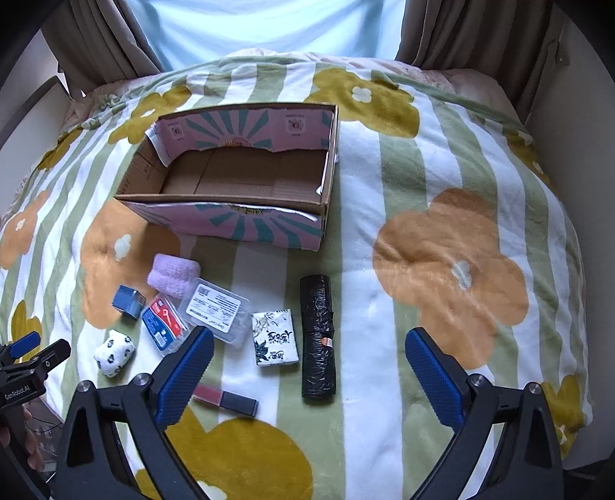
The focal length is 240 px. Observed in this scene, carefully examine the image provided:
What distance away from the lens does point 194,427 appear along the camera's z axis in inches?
8.39

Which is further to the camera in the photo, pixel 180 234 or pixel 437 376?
pixel 180 234

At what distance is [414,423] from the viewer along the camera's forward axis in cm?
20.8

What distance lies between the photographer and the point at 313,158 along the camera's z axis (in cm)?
35.2

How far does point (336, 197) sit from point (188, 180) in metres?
0.25

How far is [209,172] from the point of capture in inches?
13.85

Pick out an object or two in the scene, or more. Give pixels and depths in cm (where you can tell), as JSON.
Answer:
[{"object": "open pink cardboard box", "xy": [246, 227]}, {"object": "patterned tissue packet", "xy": [275, 337]}, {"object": "clear plastic boxes", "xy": [216, 309]}, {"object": "black rolled plastic bag", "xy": [318, 340]}, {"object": "flowered striped blanket", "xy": [441, 200], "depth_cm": 32.2}]

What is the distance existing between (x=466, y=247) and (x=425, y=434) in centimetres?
26.6

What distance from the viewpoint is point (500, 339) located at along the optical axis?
0.778ft

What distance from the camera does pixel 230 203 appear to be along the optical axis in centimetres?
22.2

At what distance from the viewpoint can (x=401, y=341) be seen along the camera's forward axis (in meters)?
0.25

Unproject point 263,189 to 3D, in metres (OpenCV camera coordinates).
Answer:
(-0.060, -0.100, 0.333)

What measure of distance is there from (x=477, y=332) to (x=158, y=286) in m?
0.44

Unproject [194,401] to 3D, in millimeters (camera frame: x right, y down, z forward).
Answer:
(-136, 178, 229)

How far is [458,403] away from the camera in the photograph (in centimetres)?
6.8

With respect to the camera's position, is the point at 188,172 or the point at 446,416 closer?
the point at 446,416

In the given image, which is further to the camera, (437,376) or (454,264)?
(454,264)

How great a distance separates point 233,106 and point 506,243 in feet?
1.60
